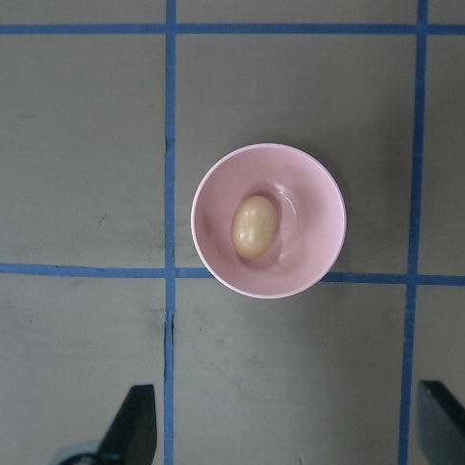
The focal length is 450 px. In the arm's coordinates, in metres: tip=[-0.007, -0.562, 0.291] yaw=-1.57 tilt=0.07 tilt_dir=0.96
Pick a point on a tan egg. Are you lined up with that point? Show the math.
Tan egg: pixel (255, 222)
Going straight down, the gripper lands at: (278, 279)
Offset right in the image ≈ -0.021 m
Offset up in the image ≈ 0.053 m
Image right, in the arm's axes = (cos(yaw), sin(yaw)) = (cos(-1.57), sin(-1.57)) = (0.001, -1.000)
Image up, in the arm's axes = (-sin(yaw), cos(yaw)) = (1.000, 0.001)
Move = offset right × image right + offset up × image up = -0.021 × (0.001, -1.000) + 0.053 × (1.000, 0.001) = (0.053, 0.021) m
Goal = tip + move = (-0.007, -0.562) + (0.053, 0.021) = (0.046, -0.541) m
Length of the move = √(0.053² + 0.021²) = 0.057 m
Lined up (within 0.02 m)? 0.057 ≥ 0.02, so no
